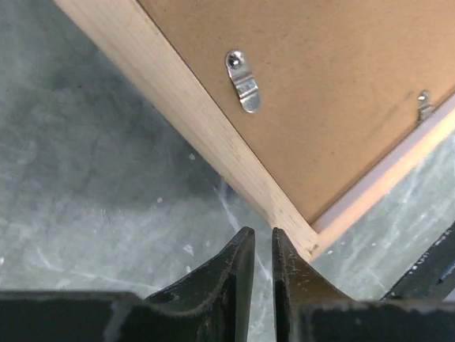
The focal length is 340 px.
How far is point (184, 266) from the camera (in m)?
0.17
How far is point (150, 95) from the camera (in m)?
0.10
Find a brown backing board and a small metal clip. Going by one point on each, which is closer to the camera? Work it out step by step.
Brown backing board: pixel (345, 57), depth ≈ 14.9 cm
Small metal clip: pixel (238, 69), depth ≈ 12.8 cm
Compare the depths: 12.8 < 14.9
Closer: small metal clip
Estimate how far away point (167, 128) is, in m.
0.13
